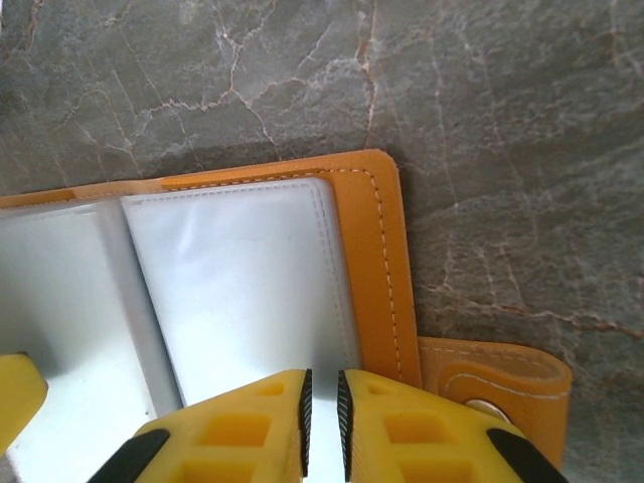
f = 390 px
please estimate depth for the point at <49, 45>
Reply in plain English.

In camera coordinates, the point at <49, 45> has a depth of 11.1 centimetres.

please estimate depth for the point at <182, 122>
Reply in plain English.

In camera coordinates, the point at <182, 122> has a depth of 9.8 centimetres.

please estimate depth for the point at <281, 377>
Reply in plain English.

In camera coordinates, the point at <281, 377> has a depth of 8.3 centimetres.

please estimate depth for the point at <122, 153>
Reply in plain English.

In camera coordinates, the point at <122, 153> has a depth of 11.1 centimetres.

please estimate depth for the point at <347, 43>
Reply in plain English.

In camera coordinates, the point at <347, 43> has a depth of 7.5 centimetres.

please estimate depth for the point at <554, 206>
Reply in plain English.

In camera coordinates, the point at <554, 206> has a depth of 6.8 centimetres.

